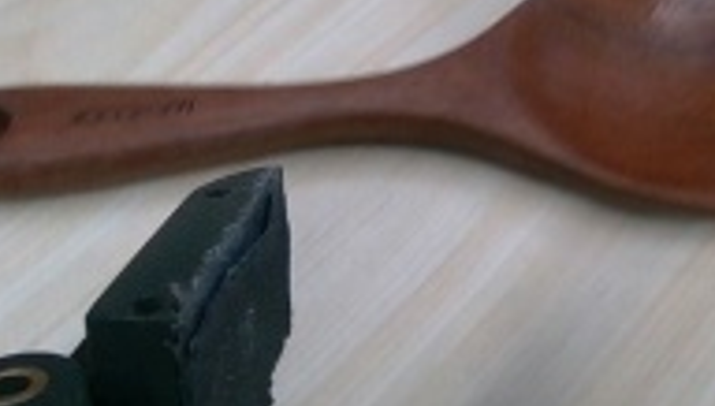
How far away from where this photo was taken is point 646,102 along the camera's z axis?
18.1 cm

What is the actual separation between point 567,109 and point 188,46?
9.1 cm

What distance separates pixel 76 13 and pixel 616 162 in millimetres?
132

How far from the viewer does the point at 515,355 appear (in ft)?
0.527

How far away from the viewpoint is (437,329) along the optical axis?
0.163 m

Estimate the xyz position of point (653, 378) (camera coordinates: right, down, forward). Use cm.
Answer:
(6.0, 3.5, 15.8)

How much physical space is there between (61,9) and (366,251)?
0.321 ft

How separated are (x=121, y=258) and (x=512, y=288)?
8.0cm

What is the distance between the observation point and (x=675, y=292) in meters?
0.166

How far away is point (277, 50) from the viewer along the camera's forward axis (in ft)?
0.647

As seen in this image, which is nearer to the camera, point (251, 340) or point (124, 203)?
point (251, 340)

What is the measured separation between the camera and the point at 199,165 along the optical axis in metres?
0.178

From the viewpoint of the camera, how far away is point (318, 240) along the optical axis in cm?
17.3

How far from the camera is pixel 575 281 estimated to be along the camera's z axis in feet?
0.549

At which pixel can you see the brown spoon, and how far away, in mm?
[415,102], 173 mm

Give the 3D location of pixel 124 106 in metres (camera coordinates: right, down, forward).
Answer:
(-0.047, -0.020, 0.173)

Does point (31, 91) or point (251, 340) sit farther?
point (31, 91)

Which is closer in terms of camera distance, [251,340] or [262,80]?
[251,340]
